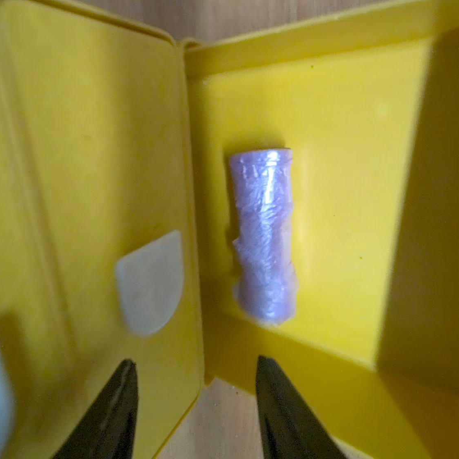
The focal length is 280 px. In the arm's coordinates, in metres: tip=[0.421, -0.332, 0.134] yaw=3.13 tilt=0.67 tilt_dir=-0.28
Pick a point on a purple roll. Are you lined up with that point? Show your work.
Purple roll: pixel (266, 290)
Where the gripper would land if lowered straight down: (283, 268)
Gap right in the picture ≈ -0.008 m
Gap up in the picture ≈ -0.014 m
Picture right, in the arm's axes = (cos(yaw), sin(yaw)) = (cos(3.13), sin(3.13)) = (-1.000, 0.012)
Picture up, in the arm's axes = (-sin(yaw), cos(yaw)) = (-0.012, -1.000)
Move = gap right · picture right + gap up · picture up = -0.008 · (-1.000, 0.012) + (-0.014) · (-0.012, -1.000) = (0.008, 0.014) m
Target = tip + move = (0.421, -0.332) + (0.008, 0.014) = (0.429, -0.318) m
Distance to move = √(0.008² + 0.014²) = 0.016 m
Lined up (within 0.02 m)? 0.016 < 0.02, so yes
